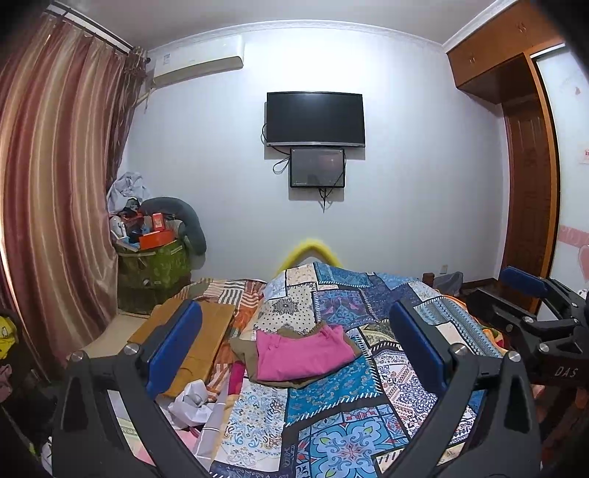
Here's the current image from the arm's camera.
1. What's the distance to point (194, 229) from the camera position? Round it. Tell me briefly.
The range from the camera to point (194, 229) is 1.6 m.
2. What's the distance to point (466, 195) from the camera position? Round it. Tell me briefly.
The range from the camera to point (466, 195) is 1.6 m.
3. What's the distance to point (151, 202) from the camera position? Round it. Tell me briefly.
The range from the camera to point (151, 202) is 1.5 m.
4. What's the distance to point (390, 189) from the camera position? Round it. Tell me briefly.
The range from the camera to point (390, 189) is 1.6 m.
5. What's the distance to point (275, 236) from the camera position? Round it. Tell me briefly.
The range from the camera to point (275, 236) is 1.7 m.
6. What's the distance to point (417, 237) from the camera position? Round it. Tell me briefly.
The range from the camera to point (417, 237) is 1.7 m.
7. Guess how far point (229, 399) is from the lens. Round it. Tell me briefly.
Measured from the camera, point (229, 399) is 0.4 m away.
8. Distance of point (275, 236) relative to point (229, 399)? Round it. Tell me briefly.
A straight line from point (229, 399) to point (275, 236) would be 1.4 m long.
